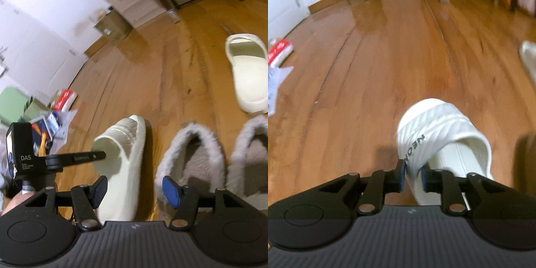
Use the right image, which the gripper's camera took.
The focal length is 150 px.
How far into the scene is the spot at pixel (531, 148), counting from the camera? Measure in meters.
0.198 m
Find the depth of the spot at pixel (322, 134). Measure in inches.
11.5 in
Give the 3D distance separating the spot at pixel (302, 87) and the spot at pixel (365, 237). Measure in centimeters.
48.5 cm
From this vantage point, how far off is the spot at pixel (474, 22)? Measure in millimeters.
397 mm
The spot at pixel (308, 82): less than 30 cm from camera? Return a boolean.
false
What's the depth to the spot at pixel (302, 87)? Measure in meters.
0.388 m
